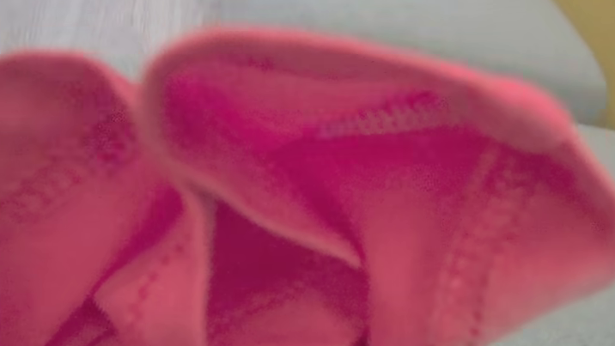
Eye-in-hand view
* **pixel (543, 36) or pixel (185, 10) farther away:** pixel (185, 10)
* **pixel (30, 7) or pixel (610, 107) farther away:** pixel (30, 7)
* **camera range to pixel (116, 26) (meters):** 0.952
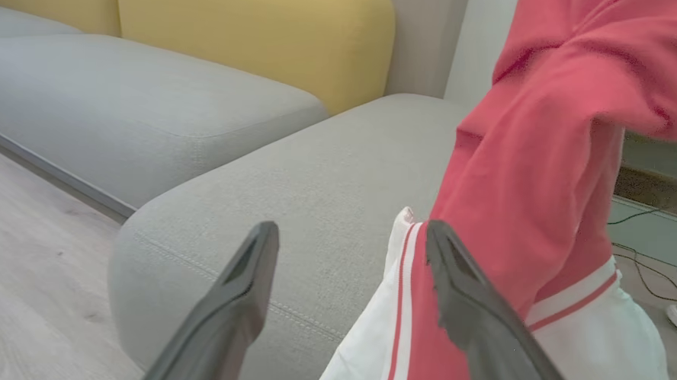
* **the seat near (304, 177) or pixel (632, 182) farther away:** pixel (632, 182)
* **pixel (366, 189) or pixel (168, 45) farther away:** pixel (168, 45)
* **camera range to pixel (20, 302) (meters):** 0.780
